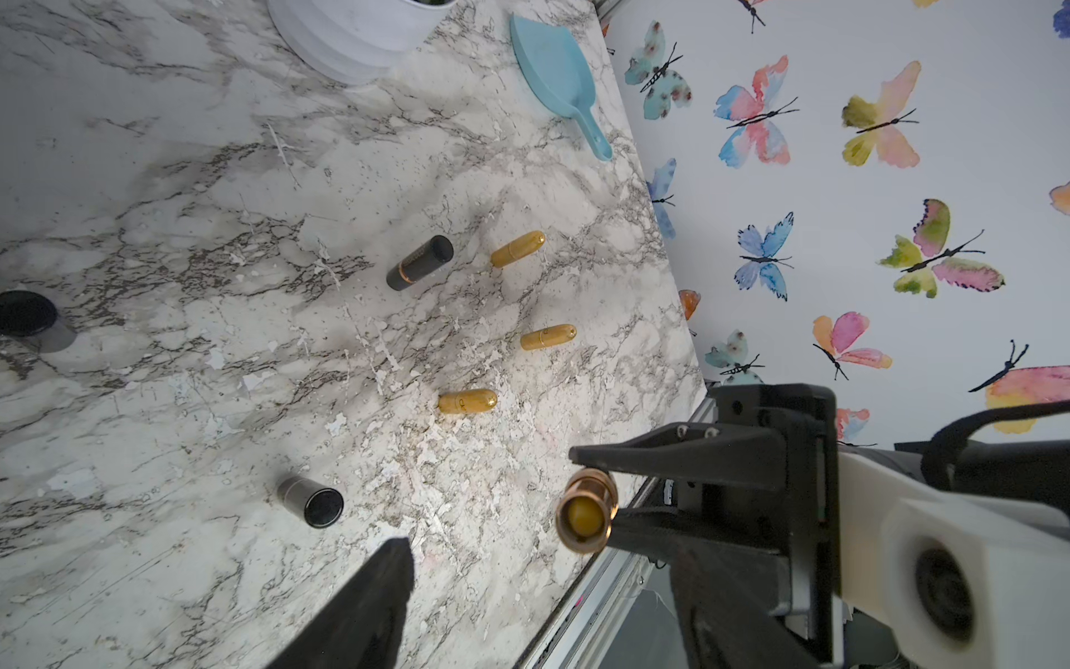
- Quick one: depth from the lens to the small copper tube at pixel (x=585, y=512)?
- approximately 5.2 inches
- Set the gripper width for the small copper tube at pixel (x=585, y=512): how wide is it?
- approximately 0.7 inches
